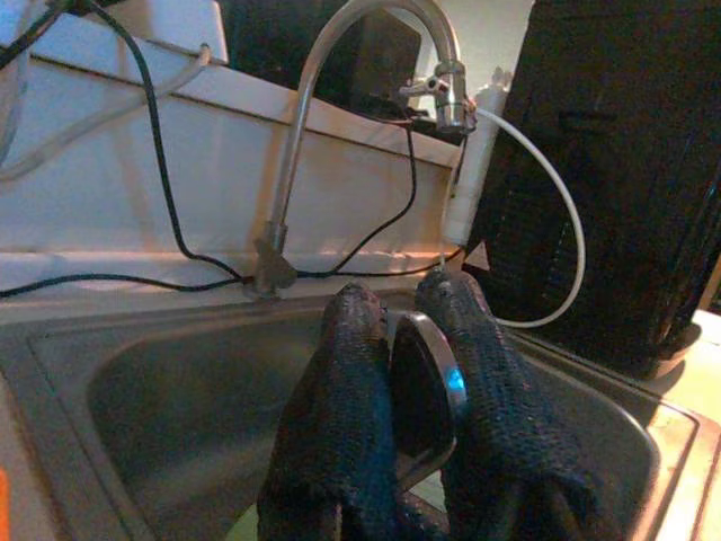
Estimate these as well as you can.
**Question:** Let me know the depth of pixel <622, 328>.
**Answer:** I'd say 57.2 centimetres.

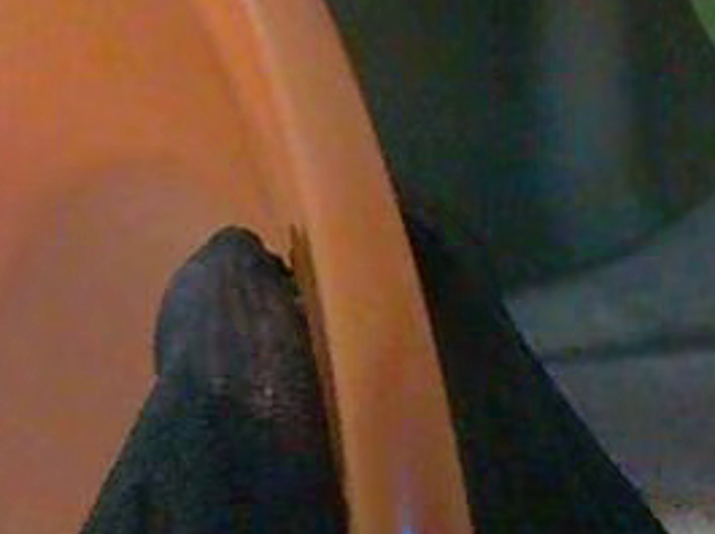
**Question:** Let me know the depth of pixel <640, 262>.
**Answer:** I'd say 16.3 centimetres.

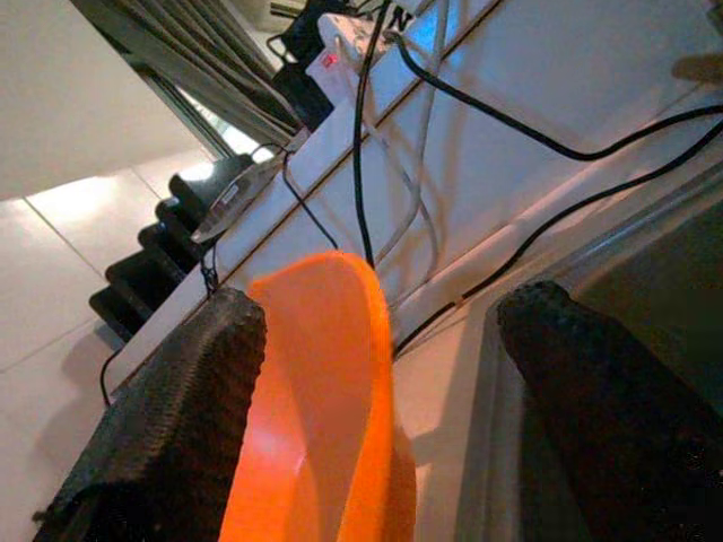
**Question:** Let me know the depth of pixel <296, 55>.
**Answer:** I'd say 50.1 centimetres.

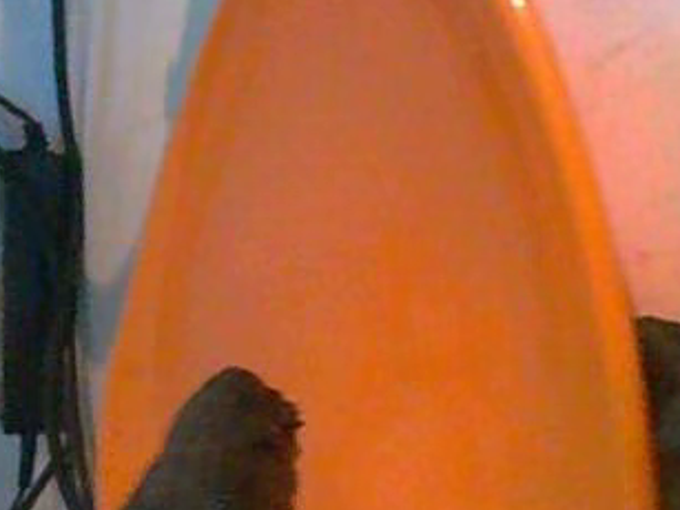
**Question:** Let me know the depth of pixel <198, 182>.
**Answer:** I'd say 24.9 centimetres.

